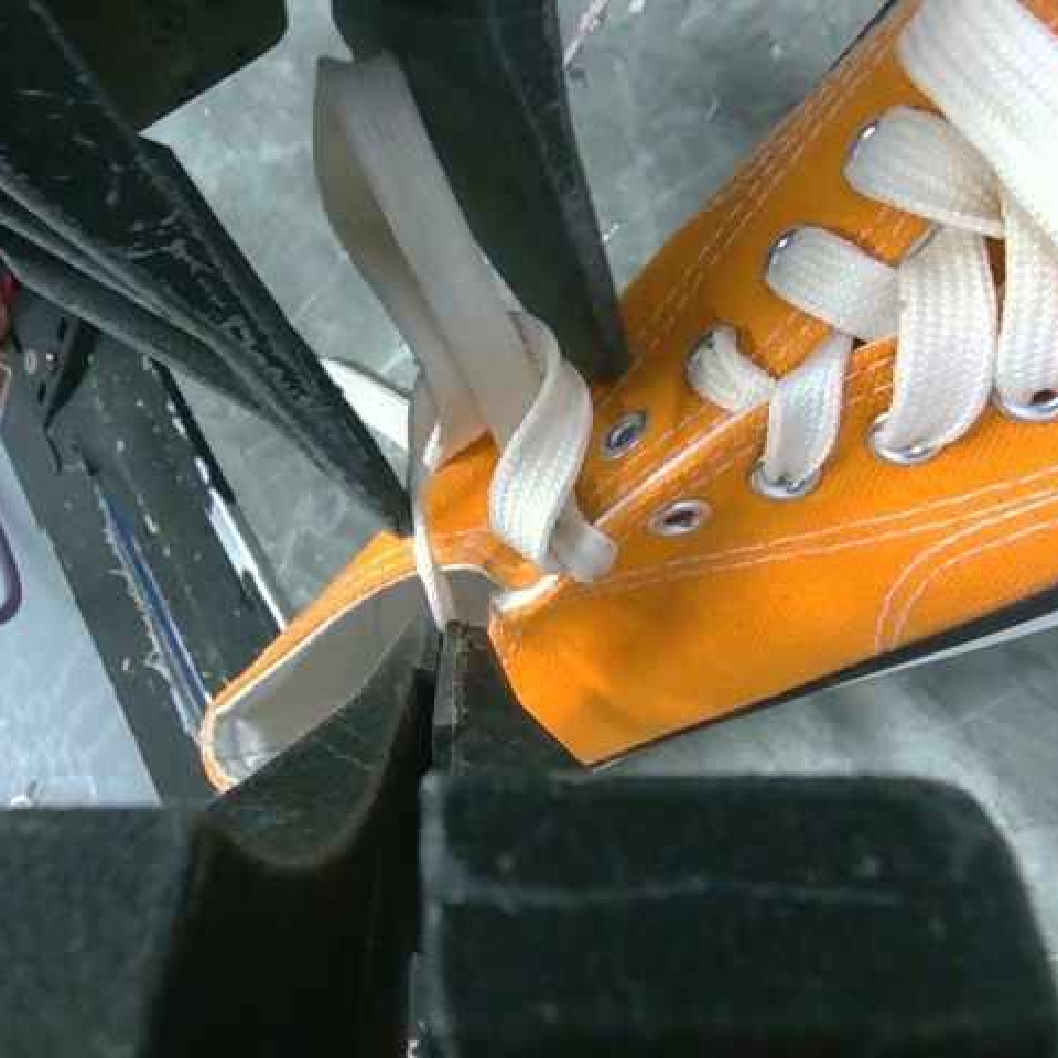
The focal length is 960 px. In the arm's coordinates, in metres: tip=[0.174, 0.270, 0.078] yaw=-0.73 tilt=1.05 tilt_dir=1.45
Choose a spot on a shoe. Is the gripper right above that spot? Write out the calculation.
Shoe: at (902, 530)
Going straight down, the gripper lands at: (529, 628)
Offset right in the picture ≈ 0.056 m
Offset up in the picture ≈ 0.020 m
Picture right, in the arm's axes = (cos(yaw), sin(yaw)) = (cos(-0.73), sin(-0.73)) = (0.745, -0.667)
Picture up, in the arm's axes = (-sin(yaw), cos(yaw)) = (0.667, 0.745)
Move = offset right * picture right + offset up * picture up = 0.056 * (0.745, -0.667) + 0.020 * (0.667, 0.745) = (0.055, -0.022) m
New position = tip + move = (0.174, 0.270) + (0.055, -0.022) = (0.229, 0.248) m
Length of the move = sqrt(0.055^2 + (-0.022)^2) = 0.059 m
Lined up (within 0.02 m)? 0.059 >= 0.02, so no
